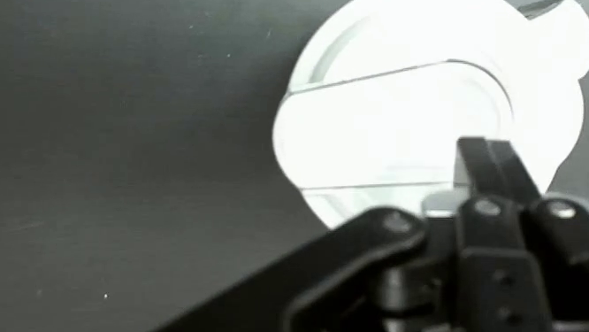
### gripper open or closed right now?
looks closed or nearly so

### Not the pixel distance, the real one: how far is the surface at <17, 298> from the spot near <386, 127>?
roughly 0.358 m

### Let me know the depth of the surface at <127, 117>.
roughly 0.433 m

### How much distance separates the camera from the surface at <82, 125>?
roughly 0.435 m

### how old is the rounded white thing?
Can't tell its age from a photo.

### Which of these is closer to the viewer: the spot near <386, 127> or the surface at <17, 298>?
the spot near <386, 127>

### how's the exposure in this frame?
The bright object is blown out to near-pure white, so much of its surface detail is lost.

